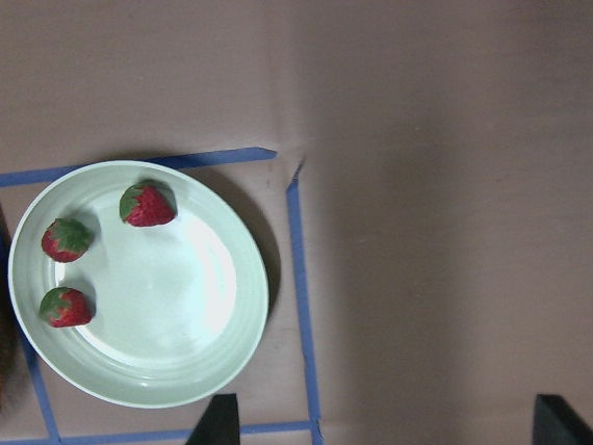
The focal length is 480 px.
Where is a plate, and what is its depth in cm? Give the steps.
Location: (177, 290)
Edges: (9, 284), (266, 284)
Size in pixels = 266 - 9 = 257 px
Physical size ~ 19.5 cm
Distance = focal length * physical size / size in pixels = 480 * 19.5 / 257 = 36.4 cm
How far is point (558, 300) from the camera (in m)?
0.386
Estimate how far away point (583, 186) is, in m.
0.361
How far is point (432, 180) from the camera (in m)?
0.361
